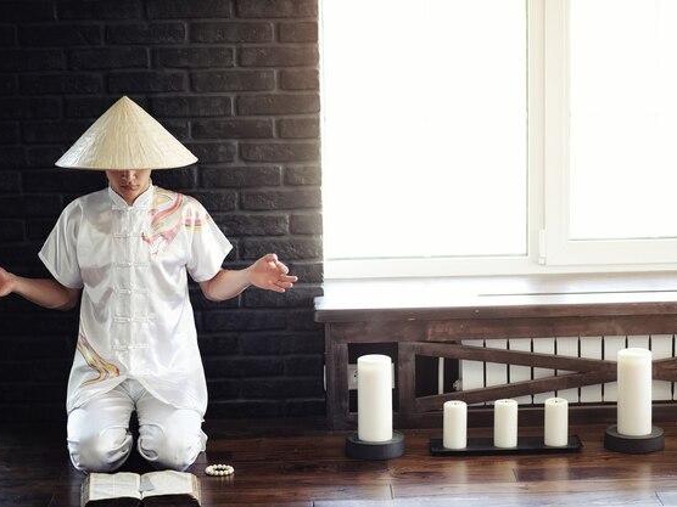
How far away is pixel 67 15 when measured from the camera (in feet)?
12.7

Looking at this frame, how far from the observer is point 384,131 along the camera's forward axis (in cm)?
434

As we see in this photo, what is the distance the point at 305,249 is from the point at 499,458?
984 mm

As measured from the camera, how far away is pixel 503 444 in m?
3.67

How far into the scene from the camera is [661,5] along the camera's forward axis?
4271 millimetres

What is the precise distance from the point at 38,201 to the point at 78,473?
0.98 metres

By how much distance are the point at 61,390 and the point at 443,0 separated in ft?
6.49

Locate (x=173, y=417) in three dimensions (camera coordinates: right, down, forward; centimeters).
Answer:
(-51, 51, 358)

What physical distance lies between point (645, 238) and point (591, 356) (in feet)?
2.31

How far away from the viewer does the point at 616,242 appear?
4.40 m

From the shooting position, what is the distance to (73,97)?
392 centimetres

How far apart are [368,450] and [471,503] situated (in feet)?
1.58

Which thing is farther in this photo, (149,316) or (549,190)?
(549,190)

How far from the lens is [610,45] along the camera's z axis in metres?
4.30

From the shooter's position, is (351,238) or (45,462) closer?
(45,462)

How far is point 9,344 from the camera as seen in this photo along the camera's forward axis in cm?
406

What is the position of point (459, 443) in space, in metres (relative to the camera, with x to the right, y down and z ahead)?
(0.38, 0.60, 3.67)

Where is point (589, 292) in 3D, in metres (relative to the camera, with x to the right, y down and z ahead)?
(0.87, 0.14, 4.01)

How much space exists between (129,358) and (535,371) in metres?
1.37

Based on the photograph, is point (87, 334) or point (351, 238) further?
point (351, 238)

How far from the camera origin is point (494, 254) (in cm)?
443
